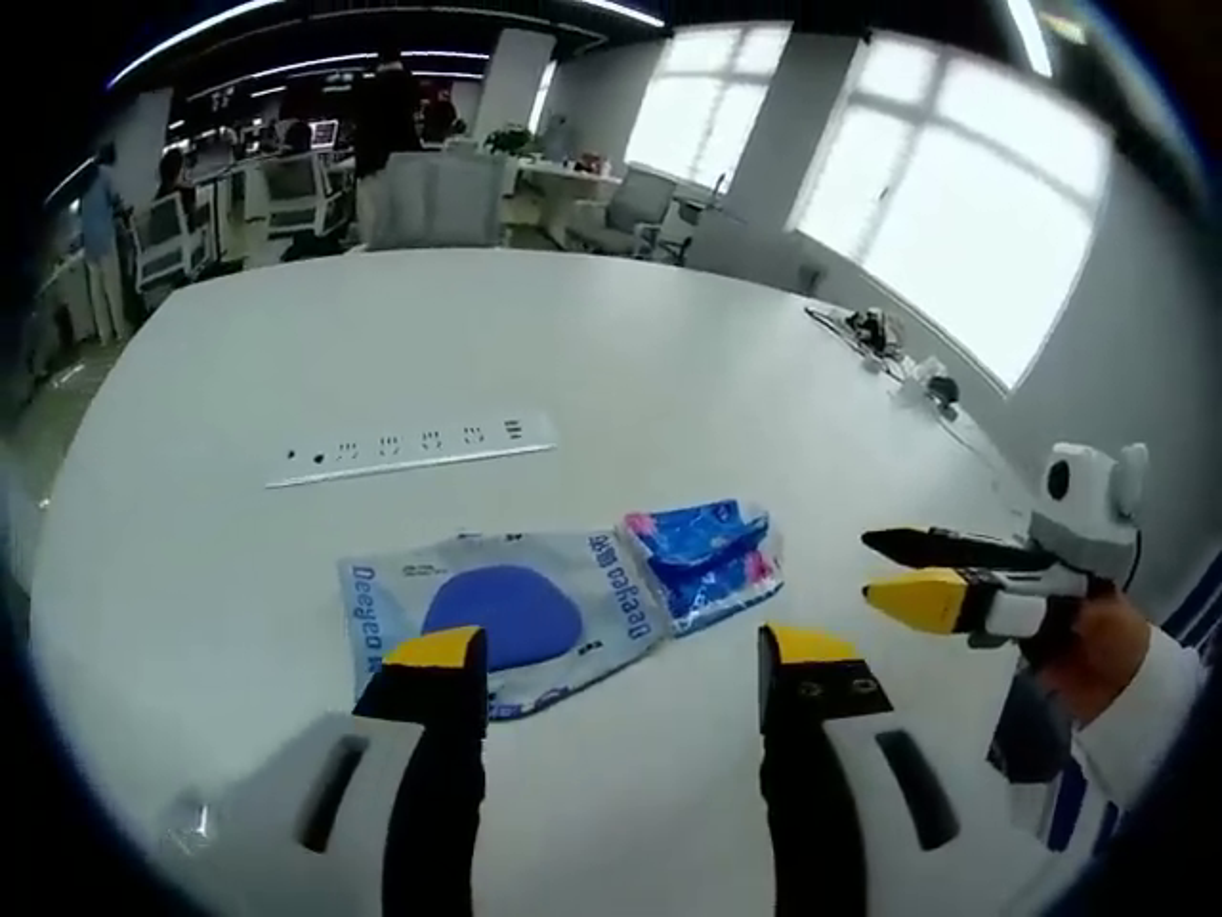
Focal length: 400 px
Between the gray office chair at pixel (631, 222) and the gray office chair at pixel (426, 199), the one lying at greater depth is the gray office chair at pixel (631, 222).
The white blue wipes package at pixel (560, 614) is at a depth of 26.2cm.
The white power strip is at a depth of 36.6cm.
